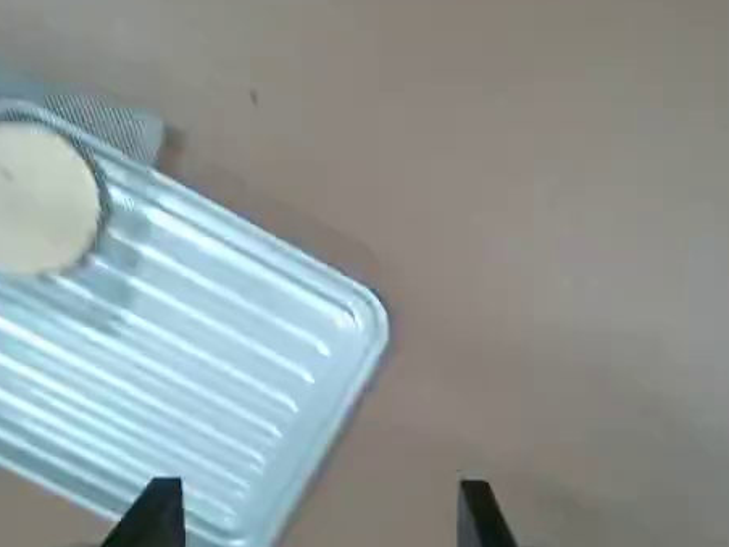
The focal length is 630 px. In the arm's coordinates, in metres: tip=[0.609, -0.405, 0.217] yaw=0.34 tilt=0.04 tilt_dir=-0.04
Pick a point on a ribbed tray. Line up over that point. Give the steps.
Ribbed tray: at (145, 354)
Where the gripper would land: (333, 331)
Error right in the image: about -0.113 m
Error up in the image: about -0.012 m
Image right, in the arm's axes = (cos(yaw), sin(yaw)) = (cos(0.34), sin(0.34)) = (0.943, 0.333)
Image up, in the arm's axes = (-sin(yaw), cos(yaw)) = (-0.333, 0.943)
Move = error right * image right + error up * image up = -0.113 * (0.943, 0.333) + (-0.012) * (-0.333, 0.943) = (-0.103, -0.049) m
Goal = tip + move = (0.609, -0.405) + (-0.103, -0.049) = (0.506, -0.454) m
Distance to move = sqrt((-0.103)^2 + (-0.049)^2) = 0.114 m
Lined up already (within 0.02 m)? 0.114 >= 0.02, so no
